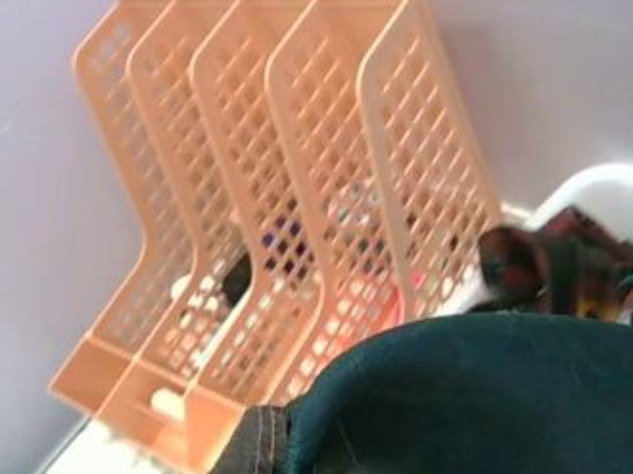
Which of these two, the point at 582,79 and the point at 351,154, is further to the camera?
the point at 351,154

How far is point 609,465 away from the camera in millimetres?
152

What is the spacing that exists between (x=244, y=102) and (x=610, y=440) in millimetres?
513

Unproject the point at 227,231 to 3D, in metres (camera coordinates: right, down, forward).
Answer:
(-0.087, -0.004, 0.747)

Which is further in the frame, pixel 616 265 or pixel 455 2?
pixel 455 2

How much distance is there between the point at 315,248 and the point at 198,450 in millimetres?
210

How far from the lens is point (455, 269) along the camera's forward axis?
61.4 centimetres

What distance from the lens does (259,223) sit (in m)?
0.660

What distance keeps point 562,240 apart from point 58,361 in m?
0.562

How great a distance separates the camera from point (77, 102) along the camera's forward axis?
0.741m

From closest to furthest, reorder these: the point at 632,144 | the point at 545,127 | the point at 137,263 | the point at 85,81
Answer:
the point at 632,144
the point at 545,127
the point at 85,81
the point at 137,263

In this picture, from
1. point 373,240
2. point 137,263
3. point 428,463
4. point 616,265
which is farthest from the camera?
point 137,263

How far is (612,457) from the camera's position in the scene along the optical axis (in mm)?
152

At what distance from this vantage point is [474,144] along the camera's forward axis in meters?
0.592

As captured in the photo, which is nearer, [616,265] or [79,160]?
[616,265]

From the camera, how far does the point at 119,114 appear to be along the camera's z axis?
0.720m

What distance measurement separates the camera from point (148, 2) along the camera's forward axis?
681 mm

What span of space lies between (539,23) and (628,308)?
19.0 centimetres

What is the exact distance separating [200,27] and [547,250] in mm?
368

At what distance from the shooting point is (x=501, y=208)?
0.709m

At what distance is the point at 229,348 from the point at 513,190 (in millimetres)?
294

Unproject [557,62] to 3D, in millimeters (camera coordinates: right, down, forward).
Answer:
(162, -116, 518)

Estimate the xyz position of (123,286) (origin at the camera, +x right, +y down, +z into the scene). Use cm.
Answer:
(-19.3, 5.1, 75.7)
